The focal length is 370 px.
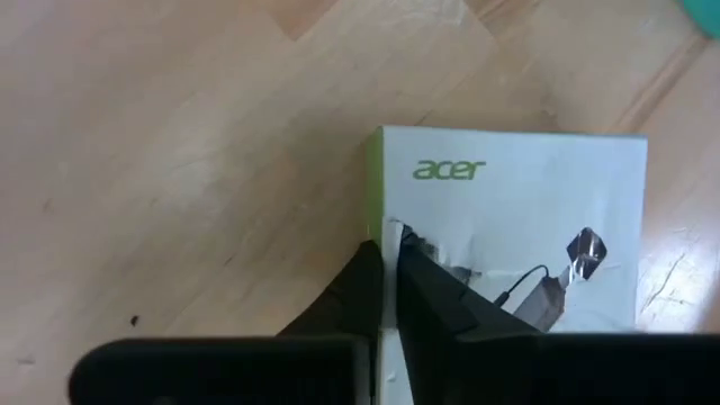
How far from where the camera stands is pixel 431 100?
0.096m

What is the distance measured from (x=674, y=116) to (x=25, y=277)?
17.8cm

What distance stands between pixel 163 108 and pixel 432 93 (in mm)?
66

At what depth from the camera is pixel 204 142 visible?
0.086 meters

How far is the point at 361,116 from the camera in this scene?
0.093m

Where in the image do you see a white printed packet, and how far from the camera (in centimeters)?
(518, 225), 9.6 centimeters

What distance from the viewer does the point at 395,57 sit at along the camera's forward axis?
0.306 ft

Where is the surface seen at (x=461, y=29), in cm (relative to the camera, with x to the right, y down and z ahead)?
(2.7, -4.5, 9.6)

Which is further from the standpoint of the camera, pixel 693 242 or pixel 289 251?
pixel 693 242

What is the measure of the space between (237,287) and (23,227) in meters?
0.048

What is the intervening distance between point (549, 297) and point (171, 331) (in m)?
0.097

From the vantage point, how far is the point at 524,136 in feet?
0.305

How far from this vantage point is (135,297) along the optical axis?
8.5cm

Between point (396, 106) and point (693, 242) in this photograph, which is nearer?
point (396, 106)

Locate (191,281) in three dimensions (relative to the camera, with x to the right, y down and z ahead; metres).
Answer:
(-0.040, 0.019, 0.088)

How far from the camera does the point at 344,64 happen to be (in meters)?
0.091

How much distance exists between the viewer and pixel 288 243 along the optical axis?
0.092m
